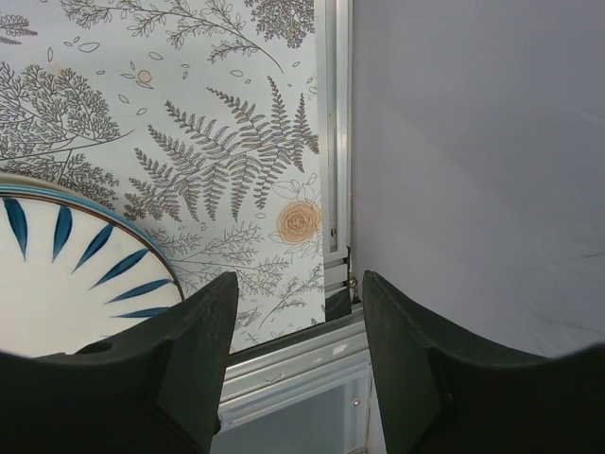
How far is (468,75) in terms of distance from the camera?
0.673 ft

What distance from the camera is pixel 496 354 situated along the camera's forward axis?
2.66 inches

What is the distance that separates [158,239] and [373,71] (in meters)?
0.207

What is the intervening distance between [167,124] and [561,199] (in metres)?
0.233

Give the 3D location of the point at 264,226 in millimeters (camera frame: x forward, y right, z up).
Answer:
(311, -32, 4)

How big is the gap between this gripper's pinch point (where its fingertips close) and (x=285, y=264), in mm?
189

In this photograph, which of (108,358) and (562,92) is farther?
(562,92)

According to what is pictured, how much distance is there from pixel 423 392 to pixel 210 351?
0.194 feet

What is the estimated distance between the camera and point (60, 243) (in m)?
0.226

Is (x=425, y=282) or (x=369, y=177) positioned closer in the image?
(x=425, y=282)

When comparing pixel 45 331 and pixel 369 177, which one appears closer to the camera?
pixel 45 331

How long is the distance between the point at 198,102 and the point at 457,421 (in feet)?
0.796

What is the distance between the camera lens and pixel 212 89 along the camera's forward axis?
0.249 meters

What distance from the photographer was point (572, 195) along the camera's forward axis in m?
0.170

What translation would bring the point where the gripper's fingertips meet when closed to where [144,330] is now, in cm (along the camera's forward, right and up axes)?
(-6.3, -3.6, -0.4)

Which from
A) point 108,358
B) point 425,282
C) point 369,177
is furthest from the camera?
point 369,177

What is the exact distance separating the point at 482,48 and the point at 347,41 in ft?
0.386

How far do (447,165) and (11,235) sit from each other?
26.8cm

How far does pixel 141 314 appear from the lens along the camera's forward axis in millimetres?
269

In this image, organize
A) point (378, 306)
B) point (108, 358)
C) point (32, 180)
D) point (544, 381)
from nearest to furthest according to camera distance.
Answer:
point (544, 381)
point (108, 358)
point (378, 306)
point (32, 180)

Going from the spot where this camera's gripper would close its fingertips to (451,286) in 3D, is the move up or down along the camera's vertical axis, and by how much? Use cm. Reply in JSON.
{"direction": "down", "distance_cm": 2.1}

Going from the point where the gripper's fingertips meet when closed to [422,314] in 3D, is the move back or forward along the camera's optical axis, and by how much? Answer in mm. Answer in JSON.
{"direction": "back", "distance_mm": 52}

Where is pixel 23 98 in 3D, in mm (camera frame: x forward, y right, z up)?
(211, -161, 76)

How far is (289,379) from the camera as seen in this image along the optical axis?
1.342 feet

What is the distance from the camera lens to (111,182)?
249 millimetres

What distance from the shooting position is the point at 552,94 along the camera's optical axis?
0.545 feet

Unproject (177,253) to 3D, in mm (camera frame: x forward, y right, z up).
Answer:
(290, -98, -17)
